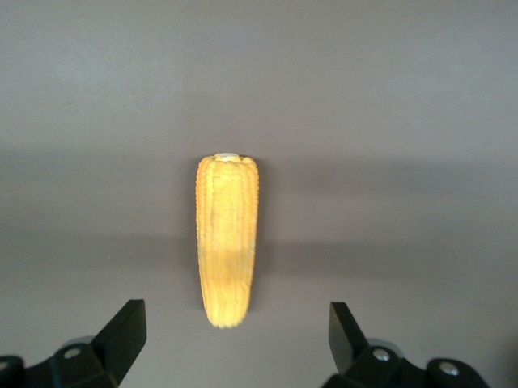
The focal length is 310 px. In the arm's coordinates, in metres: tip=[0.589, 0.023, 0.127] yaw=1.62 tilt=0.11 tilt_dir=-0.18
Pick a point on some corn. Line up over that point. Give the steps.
Corn: pixel (228, 238)
Spot straight below the gripper: (249, 242)
Offset right in the picture ≈ -0.016 m
Offset up in the picture ≈ 0.006 m
Picture right, in the arm's axes = (cos(yaw), sin(yaw)) = (cos(1.62), sin(1.62)) = (-0.049, 0.999)
Picture up, in the arm's axes = (-sin(yaw), cos(yaw)) = (-0.999, -0.049)
Move = offset right · picture right + offset up · picture up = -0.016 · (-0.049, 0.999) + 0.006 · (-0.999, -0.049) = (-0.005, -0.016) m
Goal = tip + move = (0.589, 0.023) + (-0.005, -0.016) = (0.584, 0.007) m
Length of the move = √((-0.005)² + (-0.016)²) = 0.017 m
Lined up already (within 0.02 m)? 0.017 < 0.02, so yes
